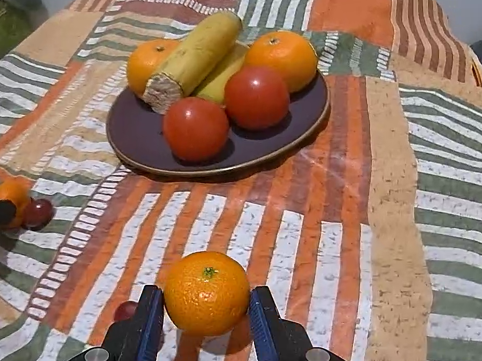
If you crop this photo from the top edge downward, is the small orange seen at (x=205, y=288) the last of the two to be cut away, compared with the yellow corn cob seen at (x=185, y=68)?
yes

Scanning the photo from the right edge inward, does the small dark red fruit seen at (x=38, y=213) show up later than the small orange seen at (x=205, y=288)?
yes

To widen the gap between the small dark red fruit seen at (x=38, y=213) and the yellow corn cob by moving only the small dark red fruit seen at (x=38, y=213), should it be shoved left or right in the image?
left

If the camera may only move in a straight line, which of the small orange seen at (x=205, y=288) or the yellow corn cob is the shorter trip to bump?
the small orange

Suppose a cable pulls the small orange seen at (x=205, y=288) and the yellow corn cob toward the lens at the same speed. Does the yellow corn cob arrive first?
no

